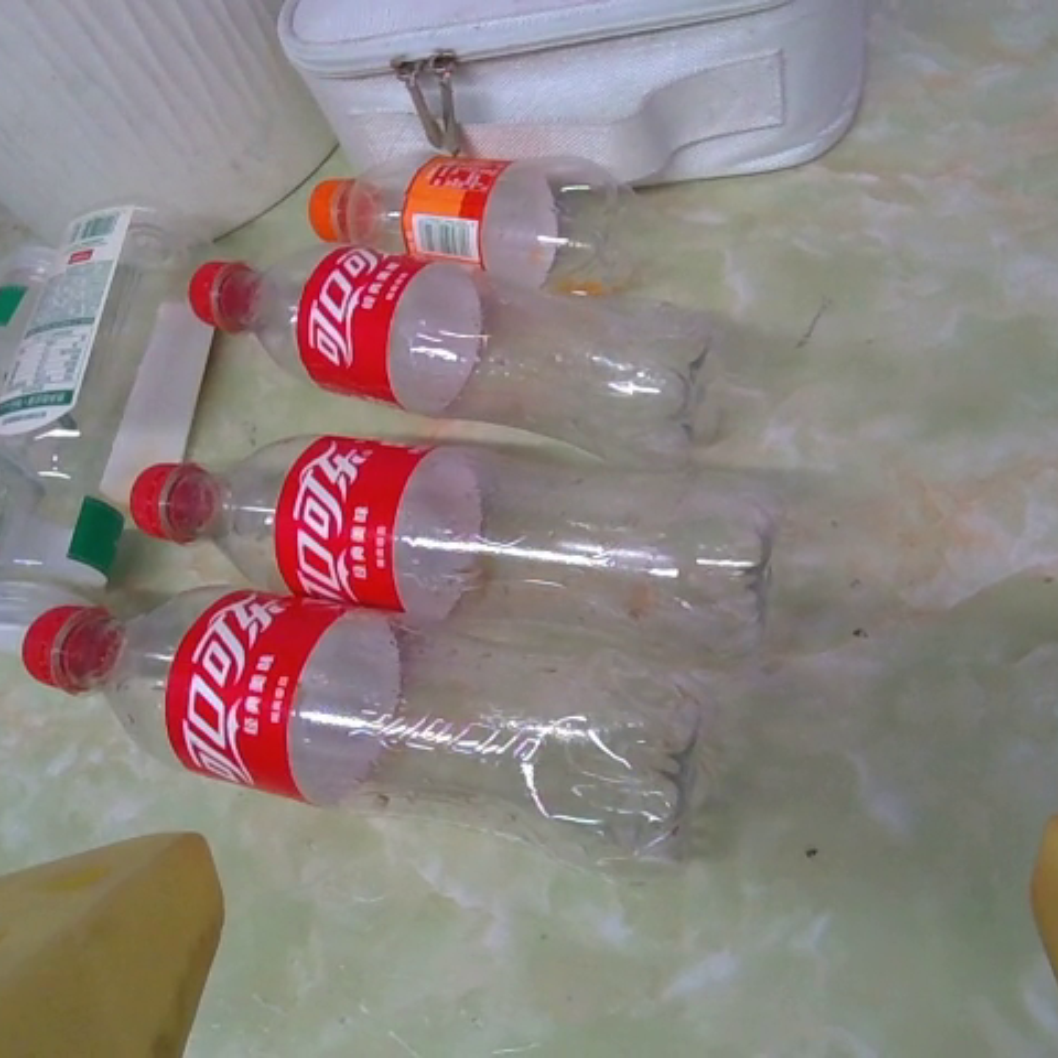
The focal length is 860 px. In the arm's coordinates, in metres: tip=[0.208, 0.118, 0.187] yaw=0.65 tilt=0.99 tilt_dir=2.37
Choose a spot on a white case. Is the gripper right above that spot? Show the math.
White case: at (662, 89)
Spot straight below the gripper: (770, 971)
Gap right in the image ≈ -0.003 m
Gap up in the image ≈ 0.320 m
Image right, in the arm's axes = (cos(yaw), sin(yaw)) = (cos(0.65), sin(0.65)) = (0.796, 0.605)
Image up, in the arm's axes = (-sin(yaw), cos(yaw)) = (-0.605, 0.796)
Move = gap right × image right + gap up × image up = -0.003 × (0.796, 0.605) + 0.320 × (-0.605, 0.796) = (-0.196, 0.253) m
New position = tip + move = (0.208, 0.118) + (-0.196, 0.253) = (0.012, 0.371) m
Length of the move = √((-0.196)² + 0.253²) = 0.320 m
Lined up (within 0.02 m)? 0.320 ≥ 0.02, so no
